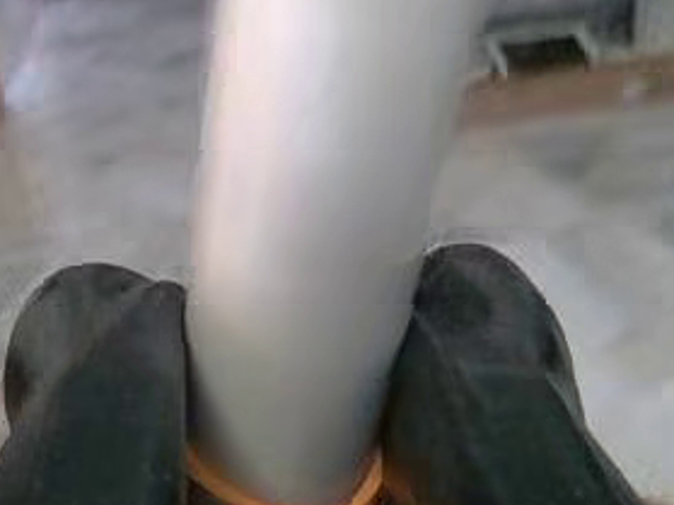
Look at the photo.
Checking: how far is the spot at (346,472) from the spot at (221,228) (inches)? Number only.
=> 1.0
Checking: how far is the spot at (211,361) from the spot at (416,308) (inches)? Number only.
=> 0.8
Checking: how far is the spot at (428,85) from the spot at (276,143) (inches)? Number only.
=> 0.5
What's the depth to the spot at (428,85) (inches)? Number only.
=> 2.9
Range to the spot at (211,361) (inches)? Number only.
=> 3.3
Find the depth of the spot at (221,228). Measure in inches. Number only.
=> 3.1
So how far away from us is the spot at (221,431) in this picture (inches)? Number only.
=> 3.3
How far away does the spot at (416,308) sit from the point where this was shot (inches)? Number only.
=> 3.6
